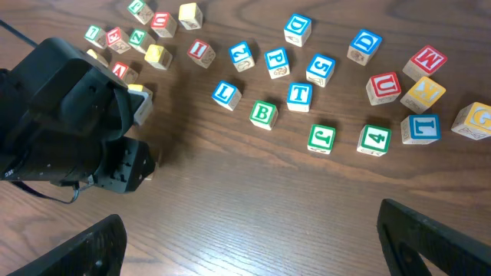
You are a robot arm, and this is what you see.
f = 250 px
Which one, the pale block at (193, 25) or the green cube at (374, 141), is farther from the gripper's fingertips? pale block
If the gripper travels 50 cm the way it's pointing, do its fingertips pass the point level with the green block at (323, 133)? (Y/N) Y.
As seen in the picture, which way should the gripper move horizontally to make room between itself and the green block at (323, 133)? left
